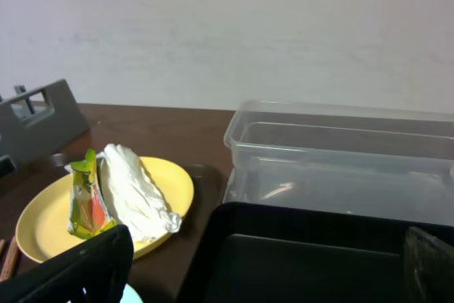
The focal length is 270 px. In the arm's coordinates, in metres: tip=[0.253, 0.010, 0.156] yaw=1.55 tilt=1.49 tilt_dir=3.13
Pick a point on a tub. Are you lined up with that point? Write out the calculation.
Tub: pixel (358, 160)
Going straight down, the gripper lands: below the picture
Error right in the picture ≈ 0.094 m
Error up in the picture ≈ 0.173 m
Picture right, in the arm's axes = (cos(yaw), sin(yaw)) = (cos(1.55), sin(1.55)) = (0.021, 1.000)
Picture up, in the arm's axes = (-sin(yaw), cos(yaw)) = (-1.000, 0.021)
Move = error right × picture right + error up × picture up = 0.094 × (0.021, 1.000) + 0.173 × (-1.000, 0.021) = (-0.171, 0.098) m
New position = tip + move = (0.253, 0.010) + (-0.171, 0.098) = (0.082, 0.108) m
Distance to move = √((-0.171)² + 0.098²) = 0.197 m
Lined up (within 0.02 m)? 0.197 ≥ 0.02, so no
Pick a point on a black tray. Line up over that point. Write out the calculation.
Black tray: pixel (316, 253)
Going straight down, the gripper lands: below the picture
Error right in the picture ≈ 0.054 m
Error up in the picture ≈ 0.136 m
Picture right, in the arm's axes = (cos(yaw), sin(yaw)) = (cos(1.55), sin(1.55)) = (0.021, 1.000)
Picture up, in the arm's axes = (-sin(yaw), cos(yaw)) = (-1.000, 0.021)
Move = error right × picture right + error up × picture up = 0.054 × (0.021, 1.000) + 0.136 × (-1.000, 0.021) = (-0.135, 0.057) m
New position = tip + move = (0.253, 0.010) + (-0.135, 0.057) = (0.118, 0.067) m
Distance to move = √((-0.135)² + 0.057²) = 0.147 m
Lined up to begin with (within 0.02 m)? 0.147 ≥ 0.02, so no
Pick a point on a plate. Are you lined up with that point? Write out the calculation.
Plate: pixel (47, 227)
Going straight down, the gripper lands: below the picture
Error right in the picture ≈ -0.246 m
Error up in the picture ≈ 0.155 m
Picture right, in the arm's axes = (cos(yaw), sin(yaw)) = (cos(1.55), sin(1.55)) = (0.021, 1.000)
Picture up, in the arm's axes = (-sin(yaw), cos(yaw)) = (-1.000, 0.021)
Move = error right × picture right + error up × picture up = -0.246 × (0.021, 1.000) + 0.155 × (-1.000, 0.021) = (-0.160, -0.243) m
New position = tip + move = (0.253, 0.010) + (-0.160, -0.243) = (0.093, -0.233) m
Distance to move = √((-0.160)² + (-0.243)²) = 0.291 m
Lined up (within 0.02 m)? 0.291 ≥ 0.02, so no
